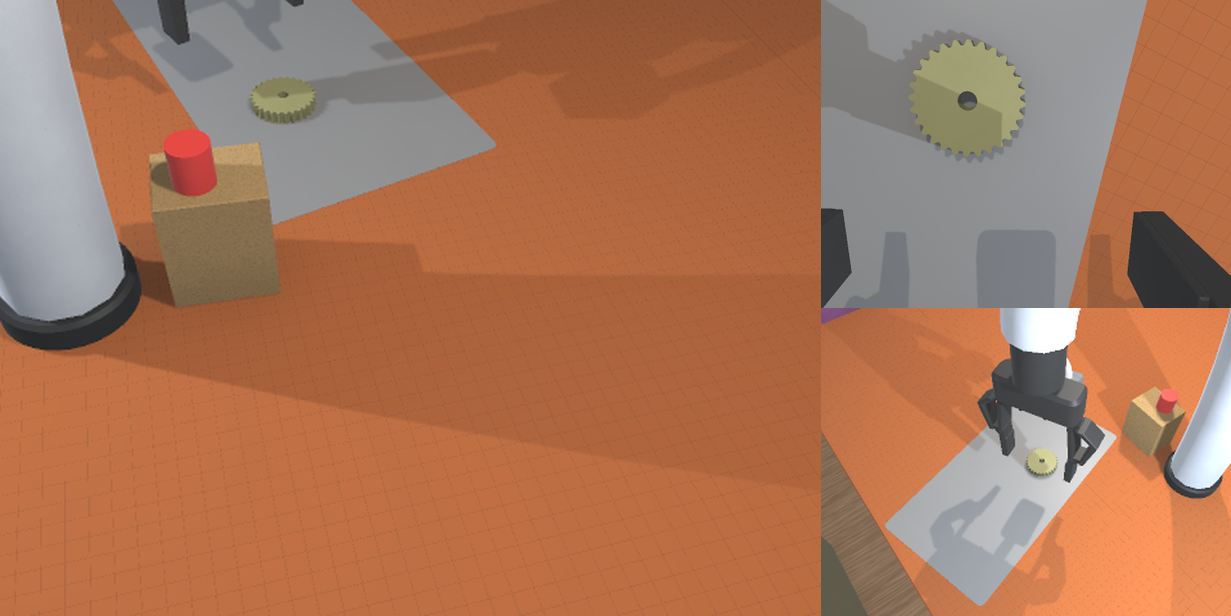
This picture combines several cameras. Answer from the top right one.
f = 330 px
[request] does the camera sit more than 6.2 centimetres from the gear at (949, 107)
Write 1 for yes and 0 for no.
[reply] 1
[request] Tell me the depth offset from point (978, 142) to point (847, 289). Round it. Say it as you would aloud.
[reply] three centimetres
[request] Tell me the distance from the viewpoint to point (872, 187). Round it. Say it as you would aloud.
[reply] seventeen centimetres
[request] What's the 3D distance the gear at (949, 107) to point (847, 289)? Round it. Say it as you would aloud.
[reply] thirteen centimetres
